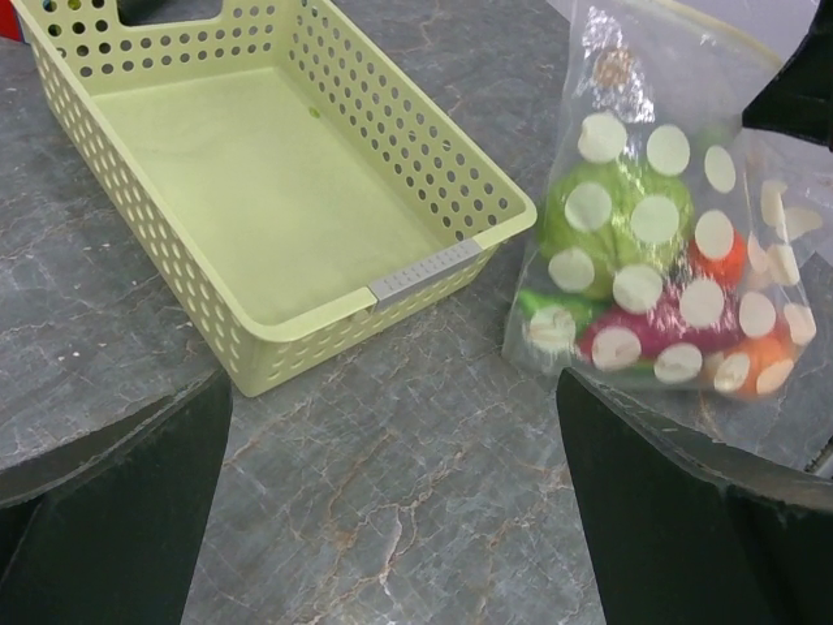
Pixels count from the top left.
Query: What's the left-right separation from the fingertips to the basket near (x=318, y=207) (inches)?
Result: left by 2.3 in
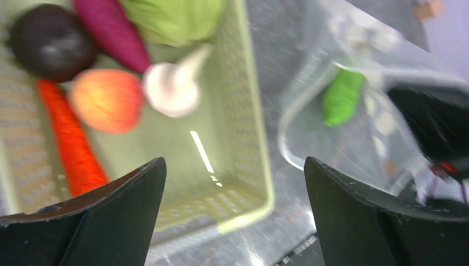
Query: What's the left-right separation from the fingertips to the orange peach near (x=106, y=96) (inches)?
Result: left by 4.4 in
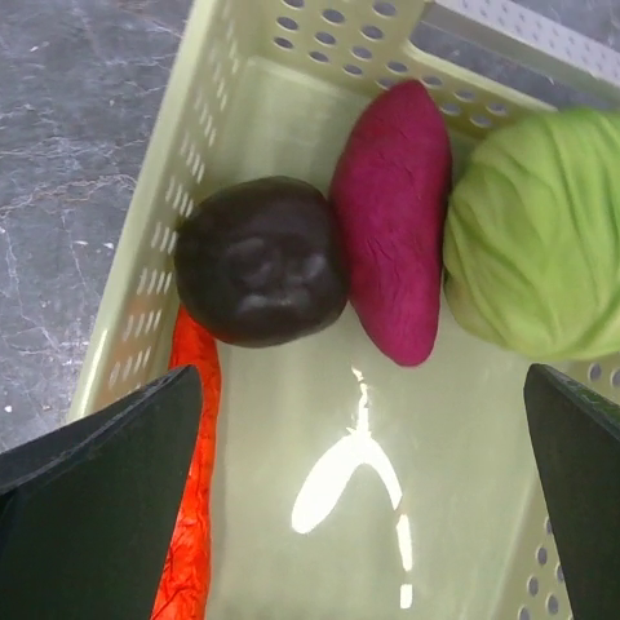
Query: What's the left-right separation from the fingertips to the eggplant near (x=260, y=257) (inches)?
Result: left by 1.4 in
